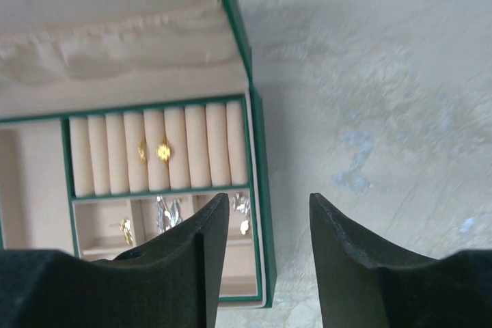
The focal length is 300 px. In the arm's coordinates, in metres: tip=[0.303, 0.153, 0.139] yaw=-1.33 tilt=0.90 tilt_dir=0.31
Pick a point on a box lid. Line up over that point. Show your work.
Box lid: pixel (76, 55)
Where the gripper would land: (282, 185)
Offset right in the picture ~ -0.131 m
Offset up in the picture ~ 0.091 m
Picture right, in the arm's axes = (cos(yaw), sin(yaw)) = (cos(-1.33), sin(-1.33)) = (0.238, -0.971)
Picture up, in the arm's axes = (-sin(yaw), cos(yaw)) = (0.971, 0.238)
Move = offset right * picture right + offset up * picture up = -0.131 * (0.238, -0.971) + 0.091 * (0.971, 0.238) = (0.057, 0.149) m
Goal = tip + move = (0.303, 0.153) + (0.057, 0.149) = (0.360, 0.302) m
Length of the move = sqrt(0.057**2 + 0.149**2) = 0.160 m
Lined up before the move (within 0.02 m)? 0.160 >= 0.02, so no
